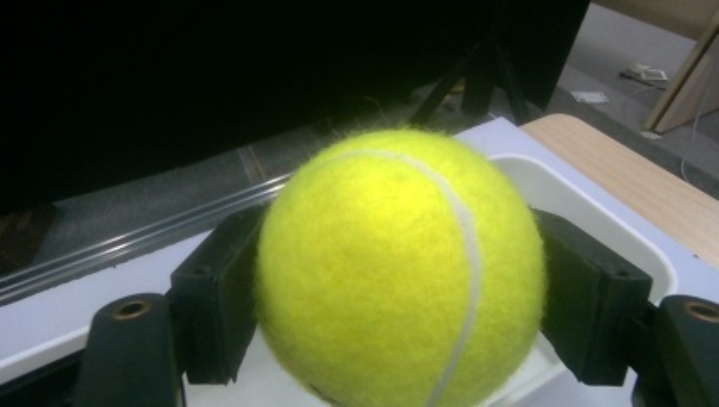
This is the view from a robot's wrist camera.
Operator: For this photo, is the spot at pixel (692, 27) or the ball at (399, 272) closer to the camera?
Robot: ball at (399, 272)
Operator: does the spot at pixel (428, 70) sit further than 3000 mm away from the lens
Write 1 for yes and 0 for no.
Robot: 0
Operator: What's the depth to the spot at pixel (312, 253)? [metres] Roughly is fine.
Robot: 0.07
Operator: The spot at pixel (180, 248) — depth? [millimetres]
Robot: 279
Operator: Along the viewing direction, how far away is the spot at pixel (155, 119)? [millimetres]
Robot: 991
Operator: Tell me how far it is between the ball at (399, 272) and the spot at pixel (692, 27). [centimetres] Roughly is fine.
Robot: 165
